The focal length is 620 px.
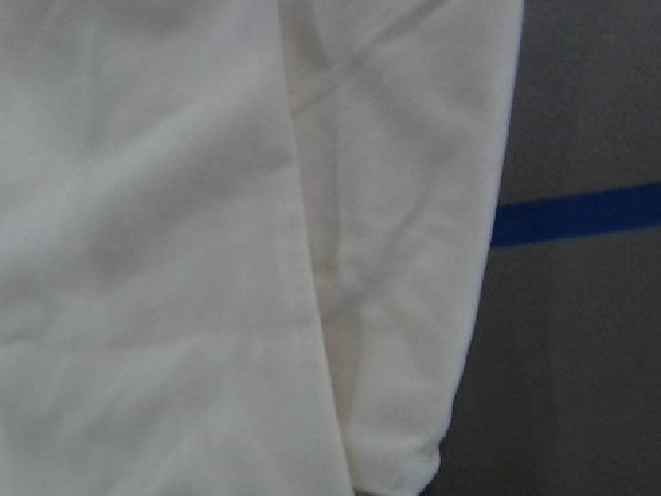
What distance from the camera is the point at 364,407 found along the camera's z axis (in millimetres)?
154

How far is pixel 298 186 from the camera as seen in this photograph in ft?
0.501

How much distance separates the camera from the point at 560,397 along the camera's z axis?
15.4cm

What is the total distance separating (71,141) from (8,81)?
0.027m

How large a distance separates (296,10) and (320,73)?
1.8 cm

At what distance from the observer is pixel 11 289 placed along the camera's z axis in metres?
0.164

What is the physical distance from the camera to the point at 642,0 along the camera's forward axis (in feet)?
0.485

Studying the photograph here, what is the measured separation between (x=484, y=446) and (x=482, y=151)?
0.072 metres

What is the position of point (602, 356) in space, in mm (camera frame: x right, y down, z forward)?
(64, 26, 152)

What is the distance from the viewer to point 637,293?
0.151m

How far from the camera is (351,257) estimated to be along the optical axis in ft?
0.499

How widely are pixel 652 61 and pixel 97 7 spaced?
142 mm

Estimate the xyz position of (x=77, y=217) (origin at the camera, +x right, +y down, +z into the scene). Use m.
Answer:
(-0.067, -0.008, 0.162)

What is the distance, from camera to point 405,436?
152 mm

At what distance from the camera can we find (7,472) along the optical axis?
16.8 cm

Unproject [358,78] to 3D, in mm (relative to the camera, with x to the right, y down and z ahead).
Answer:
(7, -41, 148)

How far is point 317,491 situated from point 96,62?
0.411 ft

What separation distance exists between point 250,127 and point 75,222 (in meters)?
0.053
